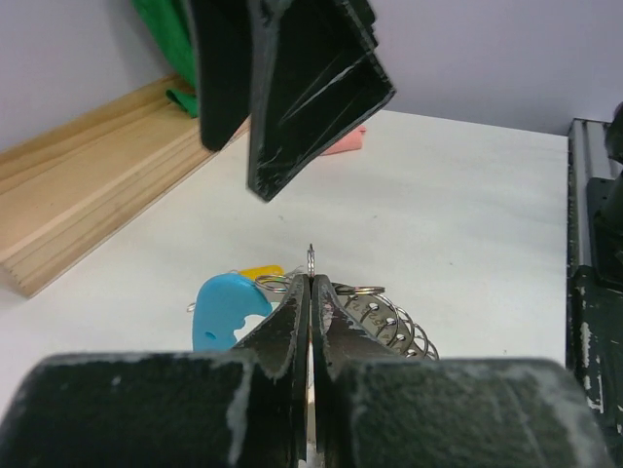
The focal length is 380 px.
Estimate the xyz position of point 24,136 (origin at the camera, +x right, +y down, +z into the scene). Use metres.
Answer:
(-0.440, -0.146, 0.564)

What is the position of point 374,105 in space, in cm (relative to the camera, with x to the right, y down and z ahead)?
(2.6, -5.7, 17.1)

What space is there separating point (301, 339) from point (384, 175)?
0.46 metres

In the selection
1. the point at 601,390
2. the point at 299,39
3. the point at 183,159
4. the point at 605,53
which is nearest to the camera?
the point at 299,39

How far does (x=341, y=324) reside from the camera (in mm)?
94

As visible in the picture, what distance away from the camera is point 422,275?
1.244 ft

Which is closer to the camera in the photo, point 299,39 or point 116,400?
point 116,400

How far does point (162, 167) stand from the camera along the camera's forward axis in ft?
1.64

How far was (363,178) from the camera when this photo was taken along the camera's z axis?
523 mm

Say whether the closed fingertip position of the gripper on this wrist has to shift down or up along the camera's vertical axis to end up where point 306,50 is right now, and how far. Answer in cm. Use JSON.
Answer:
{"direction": "up", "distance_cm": 9.2}

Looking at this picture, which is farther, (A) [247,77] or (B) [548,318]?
(B) [548,318]

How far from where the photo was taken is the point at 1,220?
47.8 centimetres

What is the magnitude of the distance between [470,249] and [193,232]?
0.31 metres

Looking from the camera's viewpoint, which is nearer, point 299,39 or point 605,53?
point 299,39

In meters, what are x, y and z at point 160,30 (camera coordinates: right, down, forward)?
(-0.274, -0.352, 0.655)

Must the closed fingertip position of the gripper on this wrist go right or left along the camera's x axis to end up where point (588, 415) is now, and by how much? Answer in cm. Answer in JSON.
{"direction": "right", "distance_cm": 2.4}

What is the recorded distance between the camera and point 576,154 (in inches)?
21.37

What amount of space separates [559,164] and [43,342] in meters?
0.65

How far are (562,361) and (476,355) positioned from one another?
0.07 meters

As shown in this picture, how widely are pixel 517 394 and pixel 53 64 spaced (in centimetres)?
73.7

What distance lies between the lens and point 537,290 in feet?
1.17

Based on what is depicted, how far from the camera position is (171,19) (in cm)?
63.6

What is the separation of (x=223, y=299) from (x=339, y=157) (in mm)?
428

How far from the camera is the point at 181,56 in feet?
2.24

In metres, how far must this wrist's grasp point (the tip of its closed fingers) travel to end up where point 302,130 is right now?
0.07

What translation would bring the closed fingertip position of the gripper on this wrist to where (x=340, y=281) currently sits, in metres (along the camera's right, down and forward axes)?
(0.025, 0.028, 0.229)

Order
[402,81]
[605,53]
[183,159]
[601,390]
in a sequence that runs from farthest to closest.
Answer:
1. [402,81]
2. [605,53]
3. [183,159]
4. [601,390]
